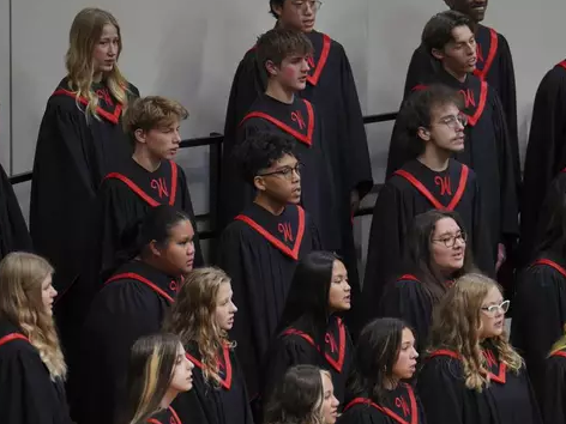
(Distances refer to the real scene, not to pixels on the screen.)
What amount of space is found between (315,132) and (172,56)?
1.95 meters

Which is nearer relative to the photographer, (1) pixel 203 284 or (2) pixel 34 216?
(1) pixel 203 284

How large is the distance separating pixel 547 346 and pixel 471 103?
8.28ft

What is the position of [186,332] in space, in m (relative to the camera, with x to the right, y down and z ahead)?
(-0.36, 0.45, 15.20)

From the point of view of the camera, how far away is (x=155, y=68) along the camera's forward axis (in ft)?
67.7

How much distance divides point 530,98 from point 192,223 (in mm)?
5916

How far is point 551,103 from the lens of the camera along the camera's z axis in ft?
67.3

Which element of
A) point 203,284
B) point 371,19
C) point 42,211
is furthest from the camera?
point 371,19

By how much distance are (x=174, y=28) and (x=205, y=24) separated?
10.6 inches

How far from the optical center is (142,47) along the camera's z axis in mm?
20548

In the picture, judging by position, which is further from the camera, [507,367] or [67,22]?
[67,22]

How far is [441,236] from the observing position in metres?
16.7

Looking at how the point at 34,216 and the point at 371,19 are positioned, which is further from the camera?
the point at 371,19

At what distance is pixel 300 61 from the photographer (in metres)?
18.6

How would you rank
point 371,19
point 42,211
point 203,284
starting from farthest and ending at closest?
point 371,19 > point 42,211 > point 203,284

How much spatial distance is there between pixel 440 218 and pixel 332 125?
314cm

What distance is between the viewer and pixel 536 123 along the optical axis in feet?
67.6

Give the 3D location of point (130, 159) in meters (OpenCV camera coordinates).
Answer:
(-0.66, -0.23, 17.67)

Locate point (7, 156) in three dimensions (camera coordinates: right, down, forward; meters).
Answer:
(-1.32, -0.27, 19.53)

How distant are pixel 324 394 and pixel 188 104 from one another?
21.4 feet

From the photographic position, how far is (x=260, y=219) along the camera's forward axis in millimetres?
17407

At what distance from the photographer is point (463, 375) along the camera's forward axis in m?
15.6

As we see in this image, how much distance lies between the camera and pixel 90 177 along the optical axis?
18.4 meters
